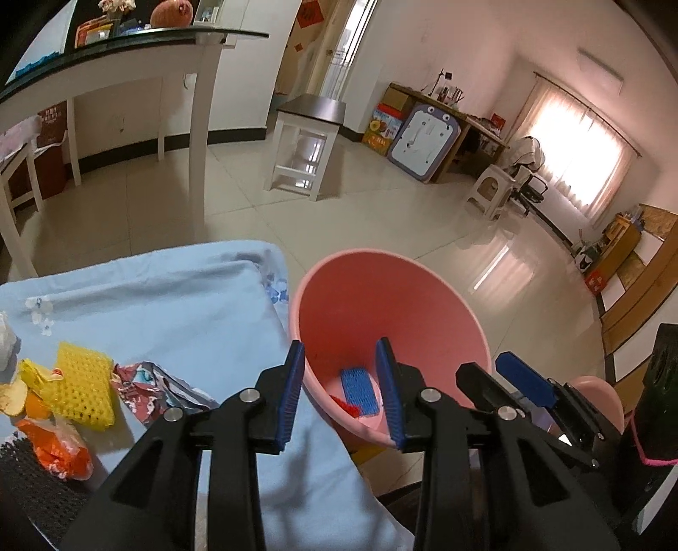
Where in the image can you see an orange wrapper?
[59, 449]

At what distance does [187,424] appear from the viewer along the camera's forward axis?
0.199 ft

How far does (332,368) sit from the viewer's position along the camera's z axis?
0.405 metres

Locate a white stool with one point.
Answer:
[305,124]

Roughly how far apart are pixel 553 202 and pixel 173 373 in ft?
16.548

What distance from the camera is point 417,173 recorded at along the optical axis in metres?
2.117

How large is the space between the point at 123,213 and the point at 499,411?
1362 millimetres

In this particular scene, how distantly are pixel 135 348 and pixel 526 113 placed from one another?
5.372 m

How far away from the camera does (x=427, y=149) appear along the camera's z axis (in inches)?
78.46

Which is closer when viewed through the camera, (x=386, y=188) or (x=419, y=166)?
(x=386, y=188)

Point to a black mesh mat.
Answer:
(38, 488)

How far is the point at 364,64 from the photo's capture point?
191.6cm

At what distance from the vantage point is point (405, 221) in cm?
150.8

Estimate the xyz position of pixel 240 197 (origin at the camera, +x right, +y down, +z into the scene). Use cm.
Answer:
(-49.0, -40.7, 118.0)

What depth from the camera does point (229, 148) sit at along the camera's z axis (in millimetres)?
1522

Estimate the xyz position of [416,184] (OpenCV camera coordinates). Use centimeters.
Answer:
(64.7, -80.0, 202.8)

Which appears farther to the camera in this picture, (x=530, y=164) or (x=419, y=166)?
(x=530, y=164)

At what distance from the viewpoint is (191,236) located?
3.002 ft

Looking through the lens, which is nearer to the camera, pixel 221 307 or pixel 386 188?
pixel 221 307

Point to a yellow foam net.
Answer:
(83, 388)

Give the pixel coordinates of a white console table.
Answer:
(127, 64)

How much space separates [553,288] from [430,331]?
2.329 meters

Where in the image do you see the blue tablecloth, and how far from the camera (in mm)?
[170,305], 208 mm
